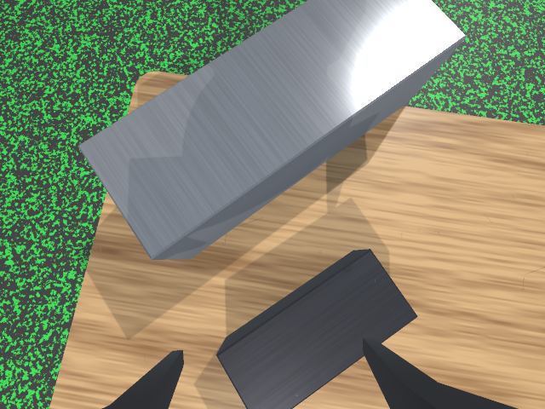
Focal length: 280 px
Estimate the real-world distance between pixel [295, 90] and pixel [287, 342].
11.3 cm.

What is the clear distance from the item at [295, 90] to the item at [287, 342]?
4.8 cm.

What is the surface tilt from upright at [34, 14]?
90 degrees.

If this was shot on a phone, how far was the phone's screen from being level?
11 degrees.

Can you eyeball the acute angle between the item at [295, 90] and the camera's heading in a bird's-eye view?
52 degrees.

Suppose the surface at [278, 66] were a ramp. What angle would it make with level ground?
0 degrees.

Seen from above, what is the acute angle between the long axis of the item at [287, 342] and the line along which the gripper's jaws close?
30 degrees.

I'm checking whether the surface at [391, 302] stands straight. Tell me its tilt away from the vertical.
90 degrees.

